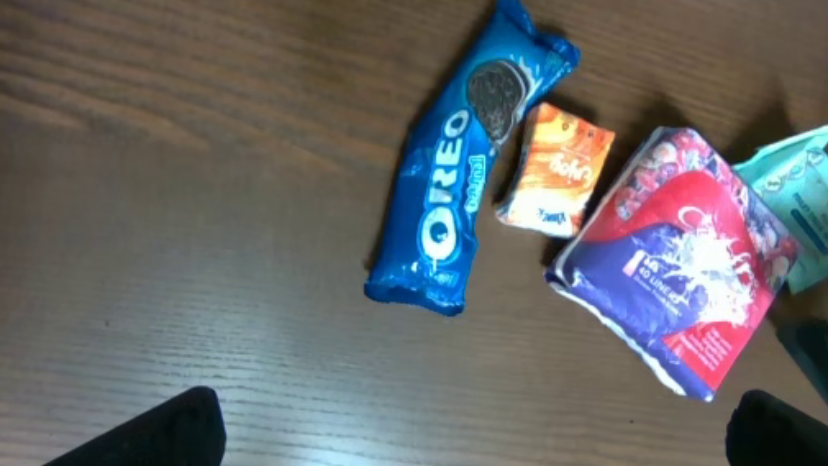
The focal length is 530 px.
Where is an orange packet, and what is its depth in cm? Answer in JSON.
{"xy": [564, 148], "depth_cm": 31.5}
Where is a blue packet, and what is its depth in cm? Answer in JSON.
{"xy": [518, 63], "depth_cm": 30.5}
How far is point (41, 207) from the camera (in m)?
0.273
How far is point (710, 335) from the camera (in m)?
0.325
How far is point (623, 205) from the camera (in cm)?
31.2
